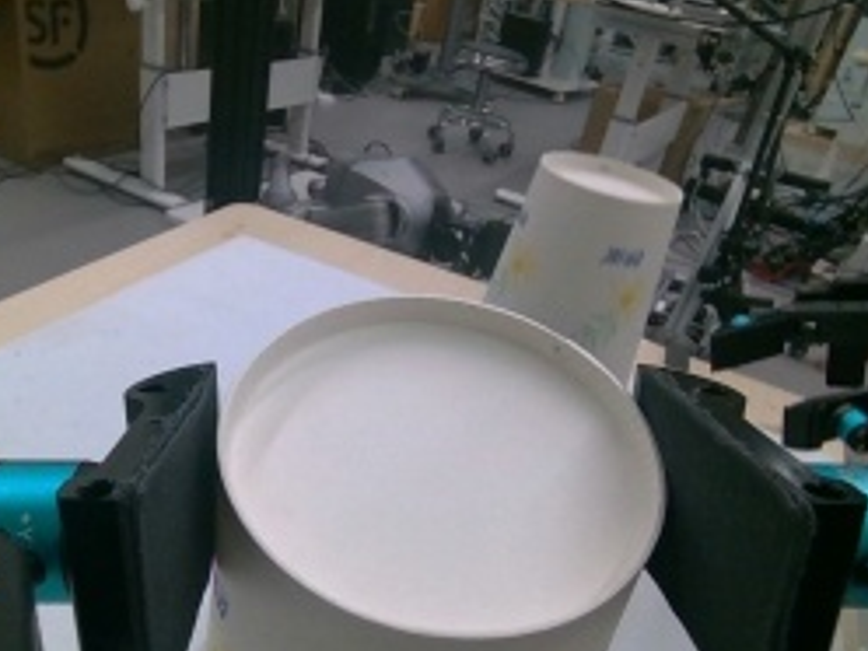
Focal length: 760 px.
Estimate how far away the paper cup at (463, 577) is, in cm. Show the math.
Physical size ≈ 4.6 cm
Edge pixels: (218, 554), (626, 593)
Apparent size = sqrt((626 - 218)^2 + (593 - 554)^2) = 410 px
Depth = focal length * physical size / apparent size = 760 * 4.6 / 410 = 8.5 cm
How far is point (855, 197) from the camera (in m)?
2.817
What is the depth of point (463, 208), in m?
2.132
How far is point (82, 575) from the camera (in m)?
0.073
